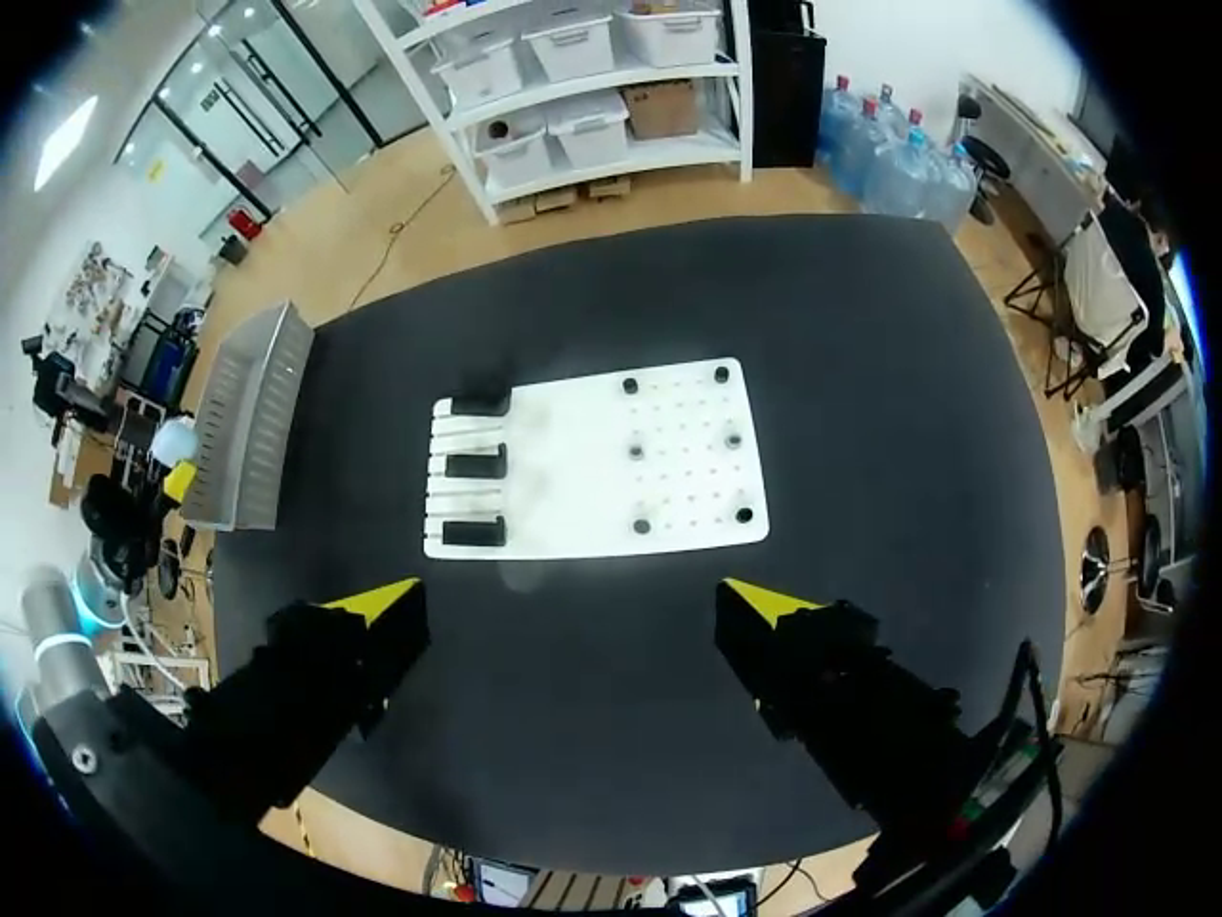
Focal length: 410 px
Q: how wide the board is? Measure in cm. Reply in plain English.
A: Close to 15.7cm.
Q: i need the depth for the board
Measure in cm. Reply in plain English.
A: About 32.3cm.
